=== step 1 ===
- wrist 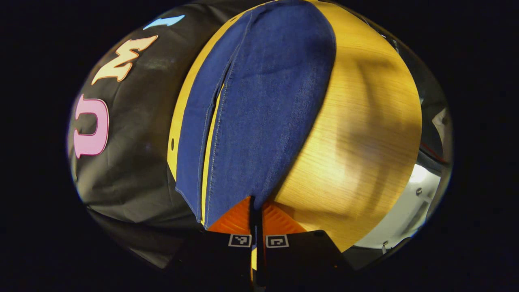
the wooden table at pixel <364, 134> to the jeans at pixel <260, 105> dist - 4.3 in.
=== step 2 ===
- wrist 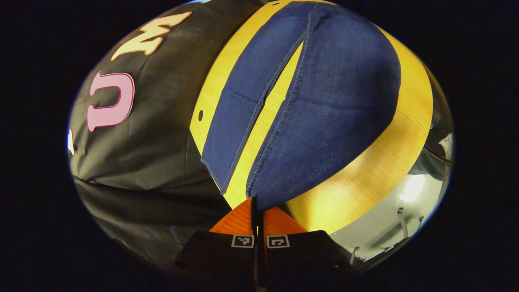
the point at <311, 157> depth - 6.8 in.
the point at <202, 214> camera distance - 22.7 in.
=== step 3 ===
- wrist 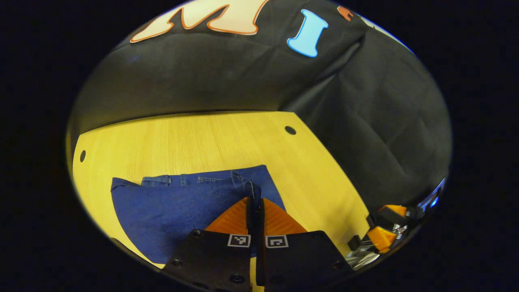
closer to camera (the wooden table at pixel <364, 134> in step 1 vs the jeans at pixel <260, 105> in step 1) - The wooden table.
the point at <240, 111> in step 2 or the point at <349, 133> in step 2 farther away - The point at <240, 111> in step 2.
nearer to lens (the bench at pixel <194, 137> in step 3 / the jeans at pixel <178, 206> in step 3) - The jeans.
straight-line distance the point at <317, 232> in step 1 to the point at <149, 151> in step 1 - 32.1 in.
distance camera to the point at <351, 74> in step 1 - 2.9 in.
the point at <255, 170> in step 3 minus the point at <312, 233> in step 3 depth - 9.6 in.
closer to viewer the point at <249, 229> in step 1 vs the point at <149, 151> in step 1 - The point at <249, 229> in step 1.
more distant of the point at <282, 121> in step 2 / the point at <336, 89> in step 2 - The point at <282, 121> in step 2.
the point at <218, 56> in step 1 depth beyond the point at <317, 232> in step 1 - 7.3 in.
